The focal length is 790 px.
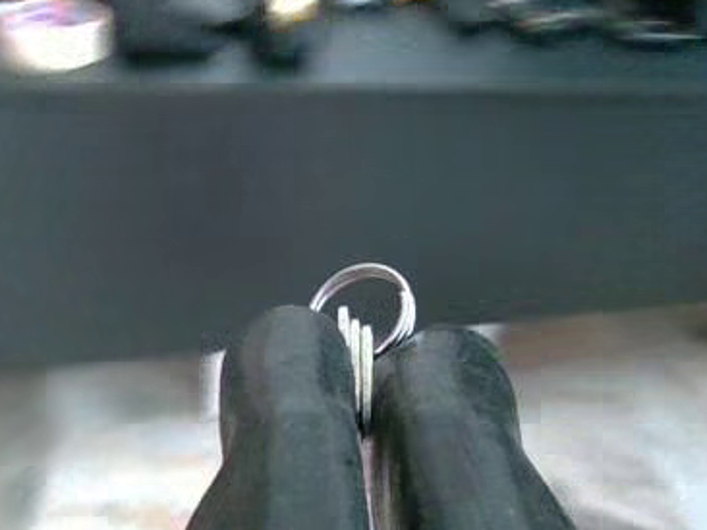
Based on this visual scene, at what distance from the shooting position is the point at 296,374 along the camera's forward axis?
8.3cm

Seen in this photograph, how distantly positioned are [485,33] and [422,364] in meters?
0.982

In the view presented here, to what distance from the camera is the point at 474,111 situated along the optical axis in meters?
0.884

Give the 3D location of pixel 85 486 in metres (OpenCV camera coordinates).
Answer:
(-0.366, 0.302, 1.018)

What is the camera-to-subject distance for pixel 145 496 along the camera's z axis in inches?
40.29

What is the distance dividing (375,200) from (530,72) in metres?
0.231

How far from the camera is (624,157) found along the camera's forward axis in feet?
3.246

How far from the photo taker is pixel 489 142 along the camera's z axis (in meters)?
0.910

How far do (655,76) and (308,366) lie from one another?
0.993 m

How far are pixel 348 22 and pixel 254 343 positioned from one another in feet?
3.051

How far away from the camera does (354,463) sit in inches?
2.76

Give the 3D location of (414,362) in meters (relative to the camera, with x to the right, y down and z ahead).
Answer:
(0.007, 0.011, 0.090)

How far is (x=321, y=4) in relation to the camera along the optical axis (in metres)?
1.003

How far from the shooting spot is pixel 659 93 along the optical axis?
95.0 cm

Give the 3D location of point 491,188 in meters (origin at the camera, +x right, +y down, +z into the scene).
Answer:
(0.161, -0.088, 0.948)

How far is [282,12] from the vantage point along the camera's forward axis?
2.686 ft

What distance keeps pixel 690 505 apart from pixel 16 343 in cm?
98.1

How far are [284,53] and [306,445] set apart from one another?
80.8 centimetres
